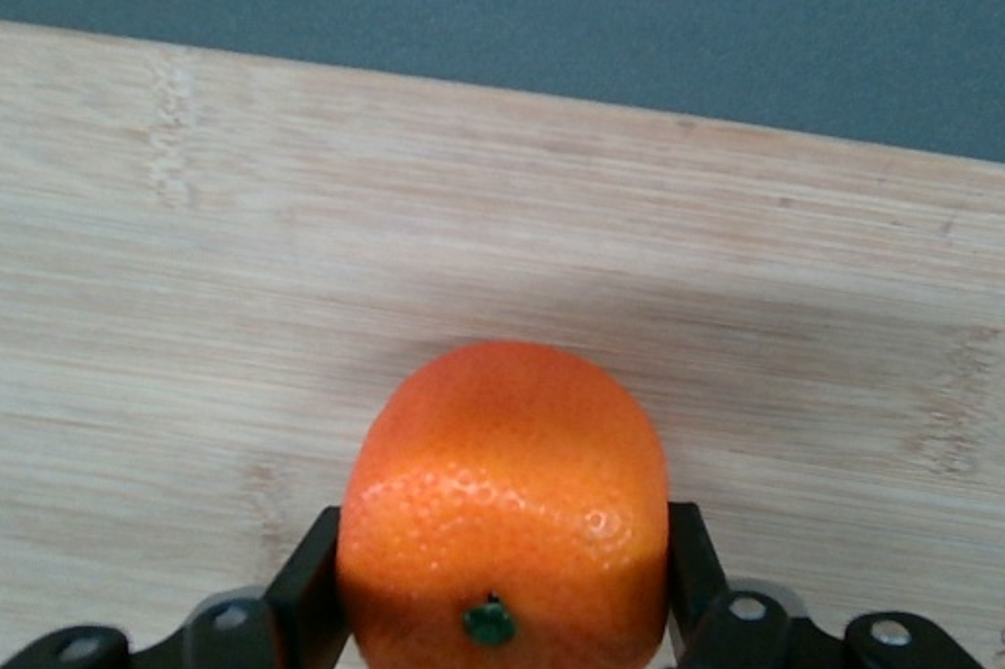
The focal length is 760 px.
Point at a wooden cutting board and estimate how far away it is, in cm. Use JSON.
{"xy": [897, 356], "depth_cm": 16.8}
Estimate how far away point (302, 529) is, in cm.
18.7
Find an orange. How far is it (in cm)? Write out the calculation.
Location: (504, 529)
Opposite edges: (341, 535), (665, 535)
Apparent size = 665 - 341 = 324 px
Actual size ≈ 5.7 cm
Depth = focal length * actual size / apparent size = 760 * 5.7 / 324 = 13.4 cm
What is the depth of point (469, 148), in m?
0.16
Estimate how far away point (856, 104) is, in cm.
16.8
